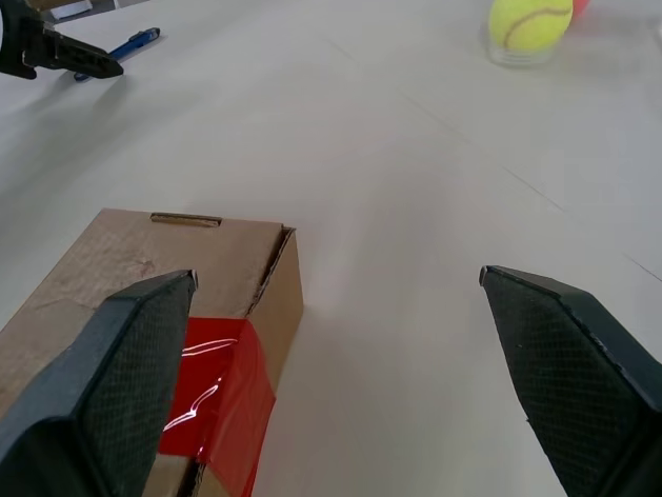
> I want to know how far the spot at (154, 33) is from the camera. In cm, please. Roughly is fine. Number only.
47
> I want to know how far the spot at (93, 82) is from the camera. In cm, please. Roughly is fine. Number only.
43
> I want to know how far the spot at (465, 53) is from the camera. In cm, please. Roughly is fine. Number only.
39
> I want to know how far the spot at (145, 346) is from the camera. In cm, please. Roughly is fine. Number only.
7
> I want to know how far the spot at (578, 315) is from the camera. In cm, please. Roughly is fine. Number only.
7
